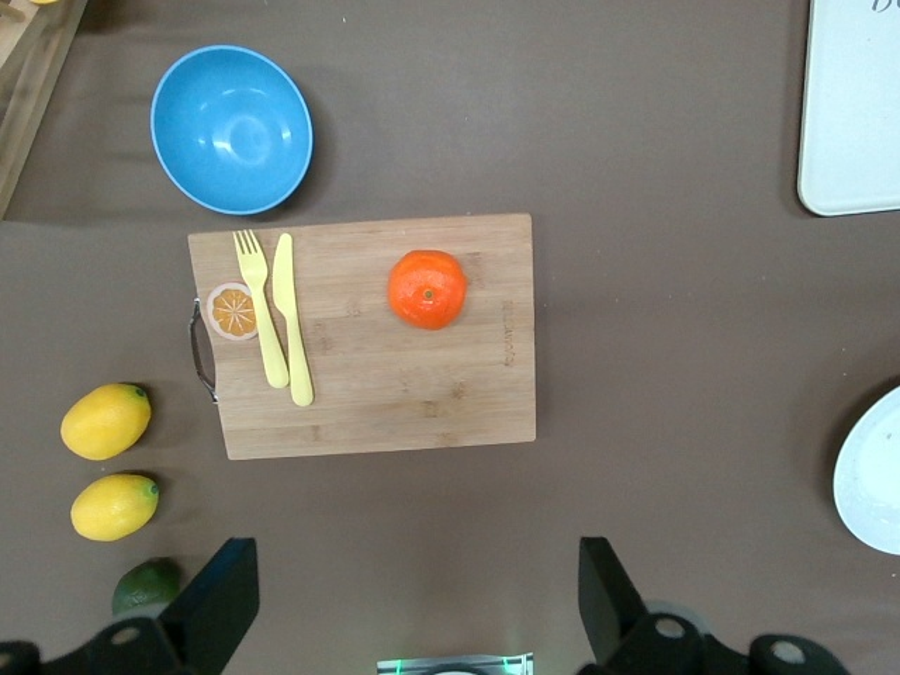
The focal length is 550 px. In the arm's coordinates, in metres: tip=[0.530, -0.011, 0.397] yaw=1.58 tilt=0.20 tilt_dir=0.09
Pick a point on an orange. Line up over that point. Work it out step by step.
Orange: pixel (426, 284)
Where the gripper would land: (435, 306)
Error right in the picture ≈ -0.007 m
Error up in the picture ≈ 0.019 m
Picture right, in the arm's axes = (cos(yaw), sin(yaw)) = (cos(1.58), sin(1.58)) = (-0.009, 1.000)
Picture up, in the arm's axes = (-sin(yaw), cos(yaw)) = (-1.000, -0.009)
Move = error right × picture right + error up × picture up = -0.007 × (-0.009, 1.000) + 0.019 × (-1.000, -0.009) = (-0.019, -0.007) m
New position = tip + move = (0.530, -0.011) + (-0.019, -0.007) = (0.511, -0.018) m
Distance to move = √((-0.019)² + (-0.007)²) = 0.02025 m
Already lined up (within 0.02 m)? 0.02025 ≥ 0.02, so no
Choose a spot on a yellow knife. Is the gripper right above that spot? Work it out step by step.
Yellow knife: pixel (283, 270)
Where the gripper would land: (435, 306)
Error right in the picture ≈ -0.147 m
Error up in the picture ≈ 0.025 m
Picture right, in the arm's axes = (cos(yaw), sin(yaw)) = (cos(1.58), sin(1.58)) = (-0.009, 1.000)
Picture up, in the arm's axes = (-sin(yaw), cos(yaw)) = (-1.000, -0.009)
Move = error right × picture right + error up × picture up = -0.147 × (-0.009, 1.000) + 0.025 × (-1.000, -0.009) = (-0.024, -0.147) m
New position = tip + move = (0.530, -0.011) + (-0.024, -0.147) = (0.506, -0.158) m
Distance to move = √((-0.024)² + (-0.147)²) = 0.149 m
Lined up (within 0.02 m)? 0.149 ≥ 0.02, so no
